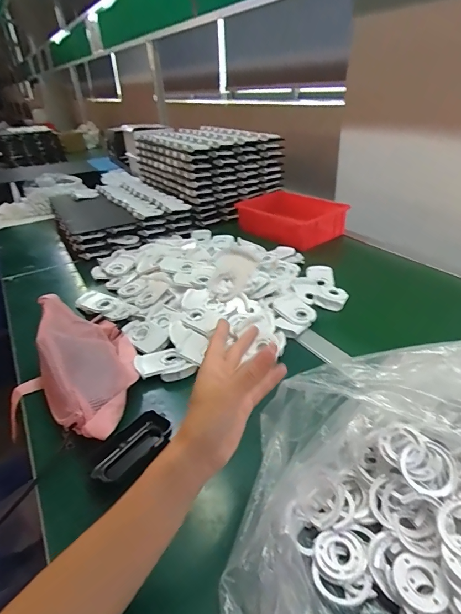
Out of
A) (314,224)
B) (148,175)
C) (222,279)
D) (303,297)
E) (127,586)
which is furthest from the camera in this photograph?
(148,175)

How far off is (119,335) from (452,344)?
0.510 m

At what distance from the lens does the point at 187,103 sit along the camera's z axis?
8.595 feet

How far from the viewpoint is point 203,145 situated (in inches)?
42.52

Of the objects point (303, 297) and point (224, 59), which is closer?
point (303, 297)

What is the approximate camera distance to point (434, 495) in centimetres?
35.7

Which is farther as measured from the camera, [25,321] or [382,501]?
[25,321]

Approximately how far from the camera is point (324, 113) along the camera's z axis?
152.8 centimetres

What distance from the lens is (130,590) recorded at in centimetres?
30.1

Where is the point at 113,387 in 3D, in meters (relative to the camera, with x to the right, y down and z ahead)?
(-0.154, 0.107, 0.493)

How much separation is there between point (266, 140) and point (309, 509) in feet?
3.468

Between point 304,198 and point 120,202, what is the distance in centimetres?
57.2

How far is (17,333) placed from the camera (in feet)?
3.638

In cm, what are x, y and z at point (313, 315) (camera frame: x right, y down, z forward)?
(15.8, 1.5, 71.6)

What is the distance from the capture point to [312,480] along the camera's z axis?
1.373ft

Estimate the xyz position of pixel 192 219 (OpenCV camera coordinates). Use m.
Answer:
(-0.119, -0.276, 1.180)

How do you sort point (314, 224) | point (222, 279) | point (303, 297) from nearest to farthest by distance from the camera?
point (222, 279) < point (303, 297) < point (314, 224)

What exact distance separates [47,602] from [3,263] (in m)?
0.938

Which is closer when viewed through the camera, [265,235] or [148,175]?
[265,235]

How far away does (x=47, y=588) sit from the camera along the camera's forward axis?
28.5cm

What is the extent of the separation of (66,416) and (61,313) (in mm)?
198

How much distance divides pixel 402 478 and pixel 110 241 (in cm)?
90.0

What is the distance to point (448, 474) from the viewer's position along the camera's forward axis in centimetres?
36.6
